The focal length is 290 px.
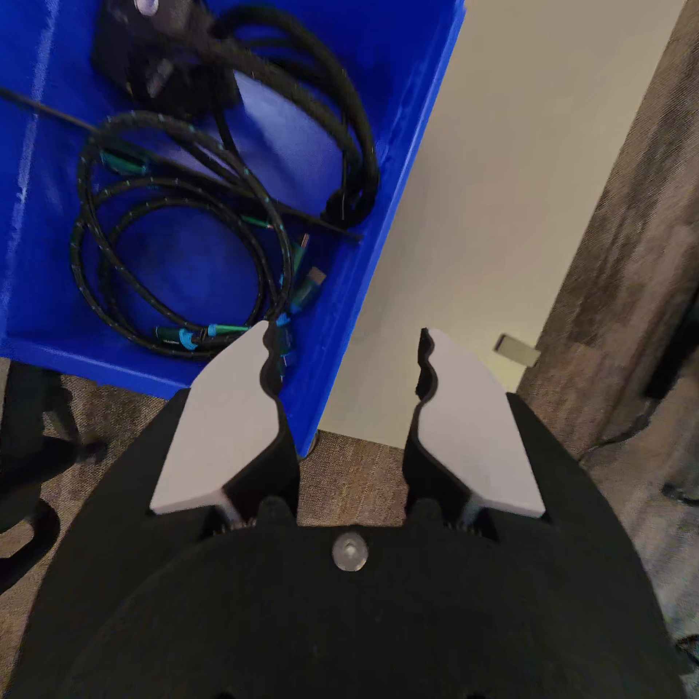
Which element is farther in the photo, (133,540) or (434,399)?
(434,399)

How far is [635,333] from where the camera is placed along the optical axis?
43.47 inches

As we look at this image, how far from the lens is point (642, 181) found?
97.8 cm

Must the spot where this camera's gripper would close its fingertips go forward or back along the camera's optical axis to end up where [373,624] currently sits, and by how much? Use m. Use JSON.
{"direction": "back", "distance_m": 0.102}

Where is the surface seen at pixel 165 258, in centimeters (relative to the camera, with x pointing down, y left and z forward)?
(-7.3, 14.6, 23.4)

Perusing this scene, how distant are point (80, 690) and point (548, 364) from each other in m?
1.306

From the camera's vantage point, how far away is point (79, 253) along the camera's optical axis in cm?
19.2

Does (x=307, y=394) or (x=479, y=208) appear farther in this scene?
(x=479, y=208)

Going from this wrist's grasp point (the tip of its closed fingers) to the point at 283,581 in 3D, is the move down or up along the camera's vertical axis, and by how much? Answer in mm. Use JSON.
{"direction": "down", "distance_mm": 46}

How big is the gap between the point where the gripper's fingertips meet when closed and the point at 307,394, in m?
0.068

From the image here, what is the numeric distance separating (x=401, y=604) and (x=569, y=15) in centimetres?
39.7

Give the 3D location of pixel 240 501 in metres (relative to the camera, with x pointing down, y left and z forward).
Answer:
(0.033, 0.024, 0.064)

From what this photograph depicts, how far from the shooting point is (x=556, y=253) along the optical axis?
27.6cm

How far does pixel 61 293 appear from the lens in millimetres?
215

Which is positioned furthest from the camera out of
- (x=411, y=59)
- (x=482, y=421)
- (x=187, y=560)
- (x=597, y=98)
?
(x=597, y=98)

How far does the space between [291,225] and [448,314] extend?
0.522 feet

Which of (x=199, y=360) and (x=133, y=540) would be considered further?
(x=199, y=360)

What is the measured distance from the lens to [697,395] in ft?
3.984

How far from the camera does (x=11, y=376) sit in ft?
1.232

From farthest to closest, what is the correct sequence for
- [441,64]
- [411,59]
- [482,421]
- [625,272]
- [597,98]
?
1. [625,272]
2. [597,98]
3. [411,59]
4. [441,64]
5. [482,421]

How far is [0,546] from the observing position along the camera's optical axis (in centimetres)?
100.4

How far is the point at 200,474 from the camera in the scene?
6.4 cm

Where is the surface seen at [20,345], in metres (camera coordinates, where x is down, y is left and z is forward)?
(-0.002, 0.213, 0.189)

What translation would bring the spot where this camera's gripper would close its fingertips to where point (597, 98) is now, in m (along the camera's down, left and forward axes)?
(-0.204, -0.212, 0.107)

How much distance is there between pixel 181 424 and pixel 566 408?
140.5 cm

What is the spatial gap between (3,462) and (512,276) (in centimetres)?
67.2

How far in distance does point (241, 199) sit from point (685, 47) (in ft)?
5.084
